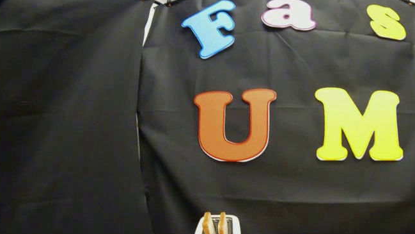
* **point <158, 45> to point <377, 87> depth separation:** 37cm
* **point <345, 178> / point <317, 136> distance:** 20cm
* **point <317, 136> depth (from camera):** 64cm
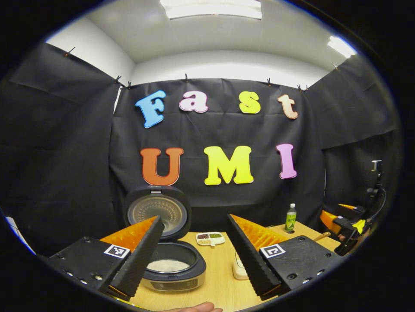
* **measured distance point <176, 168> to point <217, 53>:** 205cm
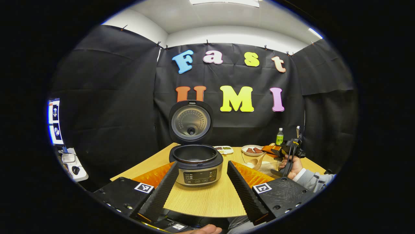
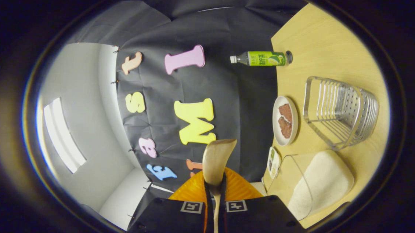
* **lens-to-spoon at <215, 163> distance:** 10cm
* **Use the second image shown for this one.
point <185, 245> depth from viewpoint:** 38cm
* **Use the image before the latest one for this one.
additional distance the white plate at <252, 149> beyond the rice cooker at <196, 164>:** 44cm
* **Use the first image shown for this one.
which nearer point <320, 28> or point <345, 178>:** point <345, 178>
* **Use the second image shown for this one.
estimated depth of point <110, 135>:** 86cm
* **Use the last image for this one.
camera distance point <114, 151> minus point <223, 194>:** 170cm
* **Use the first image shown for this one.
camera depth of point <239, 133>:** 75cm
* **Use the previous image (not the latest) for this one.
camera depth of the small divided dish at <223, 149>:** 79cm
